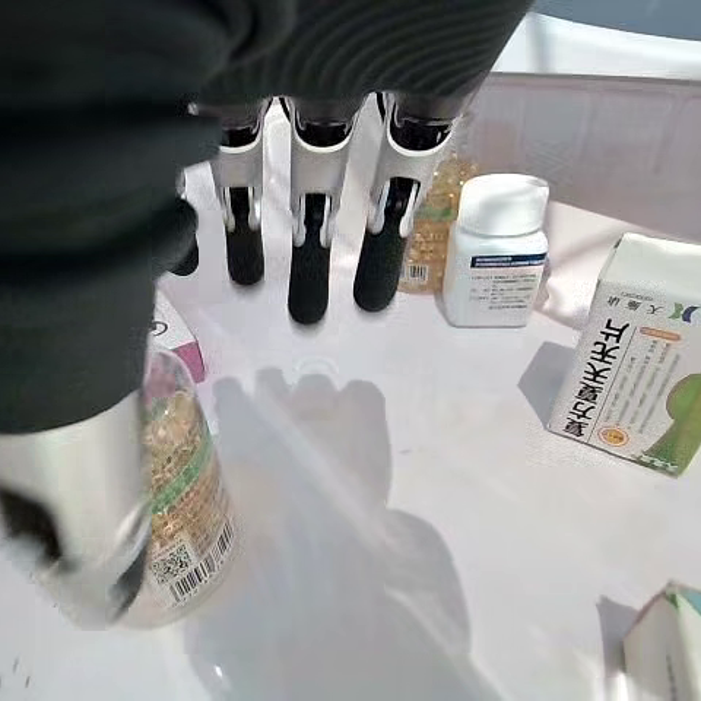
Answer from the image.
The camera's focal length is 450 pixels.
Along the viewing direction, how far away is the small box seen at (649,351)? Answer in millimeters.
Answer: Depth: 140 mm.
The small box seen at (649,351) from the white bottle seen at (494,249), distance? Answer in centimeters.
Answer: approx 8.8 cm
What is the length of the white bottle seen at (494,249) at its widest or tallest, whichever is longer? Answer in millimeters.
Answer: Roughly 74 mm at its longest.
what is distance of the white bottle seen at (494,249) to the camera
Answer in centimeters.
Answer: 21.2 cm.
